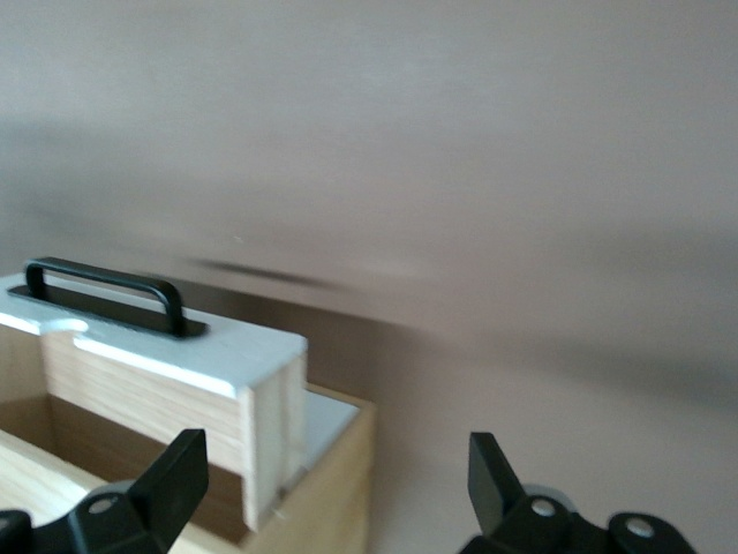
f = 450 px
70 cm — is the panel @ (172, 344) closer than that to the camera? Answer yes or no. Yes
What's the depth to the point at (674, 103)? I'd say 29.0 cm.
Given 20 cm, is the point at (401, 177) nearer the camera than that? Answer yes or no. No
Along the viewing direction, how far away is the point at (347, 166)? The camera is 39.2 cm from the point at (347, 166).
